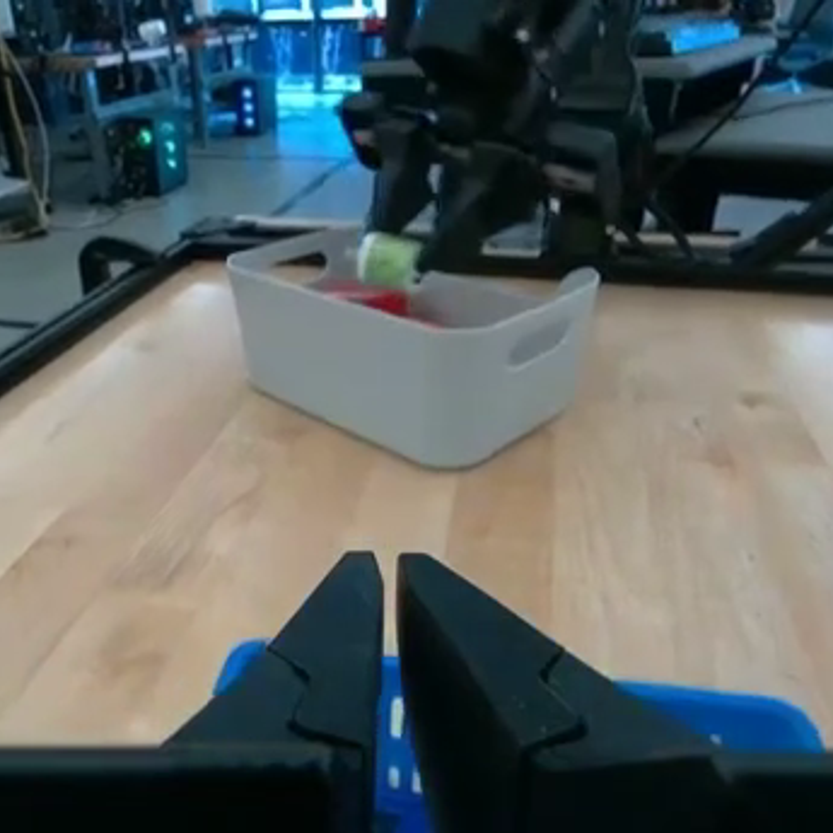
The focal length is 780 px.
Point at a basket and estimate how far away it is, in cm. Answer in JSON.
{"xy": [440, 389], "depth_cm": 38.9}
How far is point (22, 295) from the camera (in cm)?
339.5
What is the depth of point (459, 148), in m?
0.47
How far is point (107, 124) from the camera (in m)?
4.75
